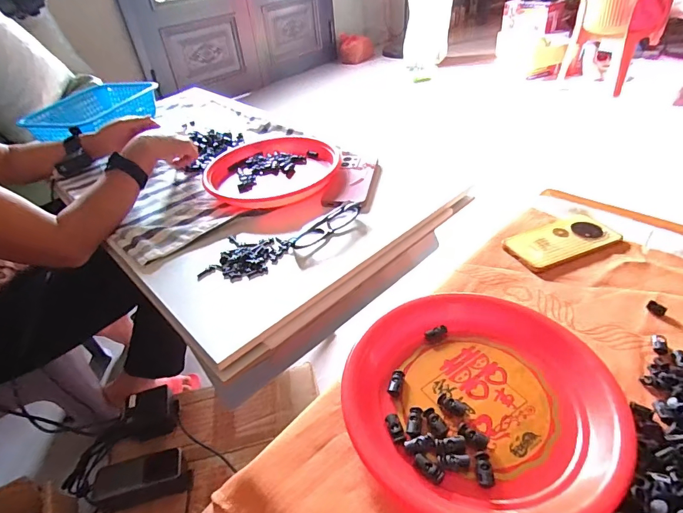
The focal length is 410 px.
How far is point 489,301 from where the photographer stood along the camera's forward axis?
0.486 meters

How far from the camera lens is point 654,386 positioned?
413 millimetres

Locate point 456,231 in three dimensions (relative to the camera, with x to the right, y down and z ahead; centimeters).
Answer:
(23.5, -5.1, 83.9)

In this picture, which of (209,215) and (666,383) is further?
(209,215)

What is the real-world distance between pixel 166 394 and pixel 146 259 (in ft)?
0.977

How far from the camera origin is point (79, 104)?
3.711 feet

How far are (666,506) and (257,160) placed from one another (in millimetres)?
776

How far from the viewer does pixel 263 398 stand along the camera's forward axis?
2.569 ft

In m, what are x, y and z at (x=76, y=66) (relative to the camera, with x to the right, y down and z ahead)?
(-1.415, -1.011, 2.192)

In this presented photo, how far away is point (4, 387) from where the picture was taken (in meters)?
0.689

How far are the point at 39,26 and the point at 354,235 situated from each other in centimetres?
211.4

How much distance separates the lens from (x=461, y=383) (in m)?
0.431

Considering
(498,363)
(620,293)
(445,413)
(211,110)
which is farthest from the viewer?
(211,110)

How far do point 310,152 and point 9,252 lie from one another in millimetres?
539

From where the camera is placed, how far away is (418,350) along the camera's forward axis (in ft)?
1.547

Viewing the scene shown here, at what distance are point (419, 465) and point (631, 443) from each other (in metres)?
0.182

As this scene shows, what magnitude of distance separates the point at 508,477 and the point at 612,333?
0.227m

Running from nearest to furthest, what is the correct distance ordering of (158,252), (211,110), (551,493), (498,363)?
(551,493) → (498,363) → (158,252) → (211,110)

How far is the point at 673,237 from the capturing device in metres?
0.577

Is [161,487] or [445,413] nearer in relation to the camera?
[445,413]

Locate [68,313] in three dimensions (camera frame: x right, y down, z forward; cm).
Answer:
(-50.3, 10.6, 75.8)

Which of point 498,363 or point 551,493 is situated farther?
point 498,363

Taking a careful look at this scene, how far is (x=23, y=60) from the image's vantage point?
4.385 ft
